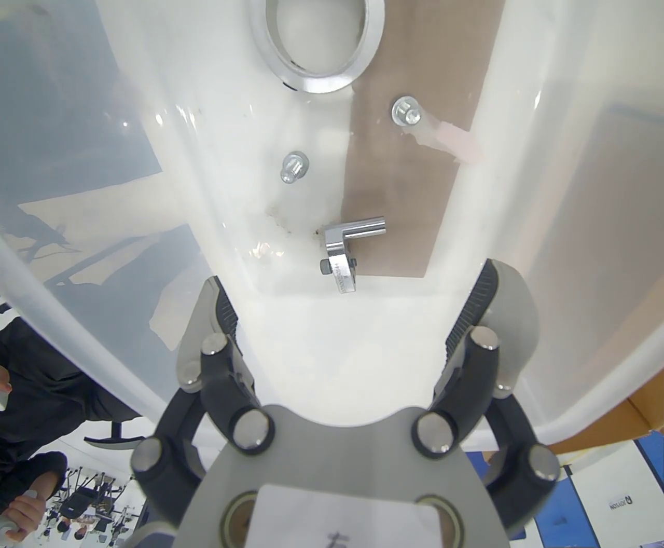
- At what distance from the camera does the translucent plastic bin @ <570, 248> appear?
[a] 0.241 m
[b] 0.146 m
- b
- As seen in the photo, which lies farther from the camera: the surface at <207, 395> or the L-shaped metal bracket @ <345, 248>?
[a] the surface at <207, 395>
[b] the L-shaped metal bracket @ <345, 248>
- b
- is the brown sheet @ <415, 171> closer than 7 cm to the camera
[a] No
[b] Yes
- a
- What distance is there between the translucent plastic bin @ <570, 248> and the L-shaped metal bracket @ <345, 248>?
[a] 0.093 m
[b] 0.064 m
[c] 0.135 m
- c
